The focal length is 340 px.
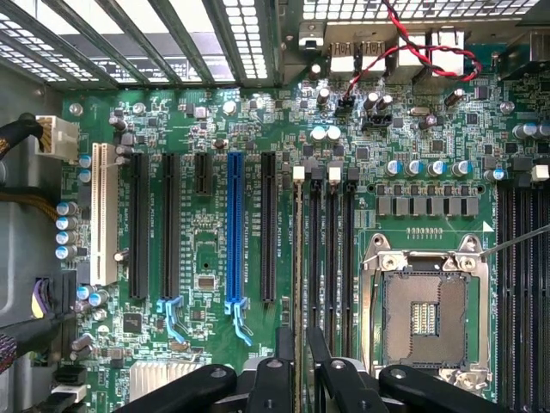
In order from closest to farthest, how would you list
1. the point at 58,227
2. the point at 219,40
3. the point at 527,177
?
the point at 219,40, the point at 527,177, the point at 58,227

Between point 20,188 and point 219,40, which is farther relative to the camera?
point 20,188

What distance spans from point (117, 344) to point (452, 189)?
0.762ft

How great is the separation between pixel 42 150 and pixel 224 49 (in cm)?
12.2

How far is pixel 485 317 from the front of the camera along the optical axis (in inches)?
8.05

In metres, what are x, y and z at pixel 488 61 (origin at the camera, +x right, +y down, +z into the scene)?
(0.129, -0.090, 0.202)

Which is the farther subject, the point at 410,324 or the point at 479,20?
the point at 410,324

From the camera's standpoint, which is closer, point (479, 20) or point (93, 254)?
point (479, 20)

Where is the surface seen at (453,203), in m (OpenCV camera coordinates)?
(0.108, -0.004, 0.202)

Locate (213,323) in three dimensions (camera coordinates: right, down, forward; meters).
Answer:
(-0.038, 0.071, 0.213)

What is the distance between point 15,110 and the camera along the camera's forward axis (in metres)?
0.192

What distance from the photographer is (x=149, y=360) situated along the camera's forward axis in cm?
21.3

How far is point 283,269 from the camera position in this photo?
0.211 m

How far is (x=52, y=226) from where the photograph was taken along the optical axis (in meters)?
0.215

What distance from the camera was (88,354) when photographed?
21.5 centimetres

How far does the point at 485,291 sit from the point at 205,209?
179mm

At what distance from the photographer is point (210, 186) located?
213 mm

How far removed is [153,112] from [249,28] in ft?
0.324

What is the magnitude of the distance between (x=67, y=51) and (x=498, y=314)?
0.930ft

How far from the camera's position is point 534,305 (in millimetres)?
202

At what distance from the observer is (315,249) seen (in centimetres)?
20.9

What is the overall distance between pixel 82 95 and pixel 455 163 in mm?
240

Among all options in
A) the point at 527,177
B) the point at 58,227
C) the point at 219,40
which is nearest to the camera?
the point at 219,40
